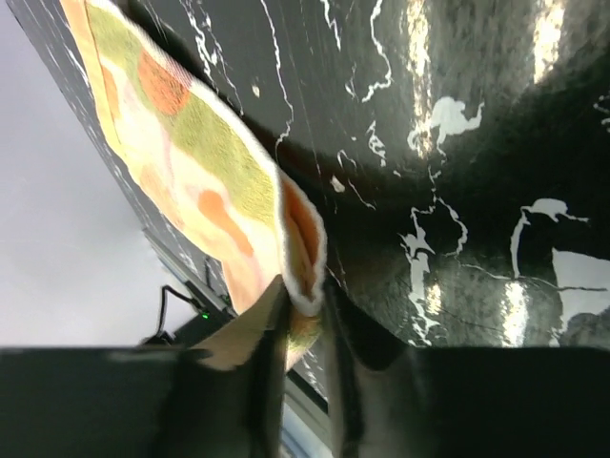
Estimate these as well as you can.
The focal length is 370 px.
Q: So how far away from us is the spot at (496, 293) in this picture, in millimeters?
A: Maybe 106 millimeters.
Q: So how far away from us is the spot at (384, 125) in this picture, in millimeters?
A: Maybe 103 millimeters.
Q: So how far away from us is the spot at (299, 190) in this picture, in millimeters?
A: Maybe 149 millimeters.
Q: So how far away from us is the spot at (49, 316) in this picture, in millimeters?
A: Maybe 708 millimeters.
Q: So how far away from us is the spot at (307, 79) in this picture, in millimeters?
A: Maybe 118 millimeters.
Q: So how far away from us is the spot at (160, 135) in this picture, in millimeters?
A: Maybe 213 millimeters.
